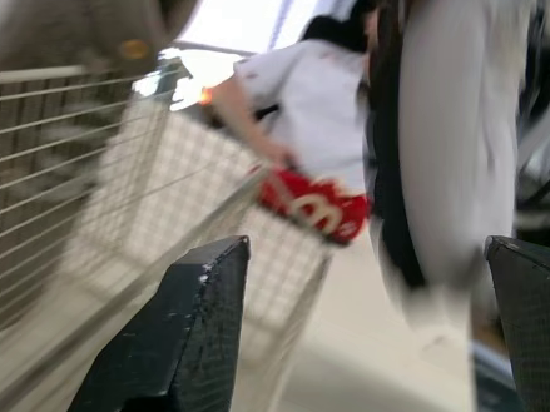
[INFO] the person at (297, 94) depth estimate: 1.175 m
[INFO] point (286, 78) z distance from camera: 1.221 m
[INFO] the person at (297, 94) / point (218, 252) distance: 1.123 m
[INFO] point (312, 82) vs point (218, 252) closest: point (218, 252)
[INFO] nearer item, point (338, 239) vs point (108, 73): point (108, 73)
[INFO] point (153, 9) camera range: 0.221 m
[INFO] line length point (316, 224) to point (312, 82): 0.640 m
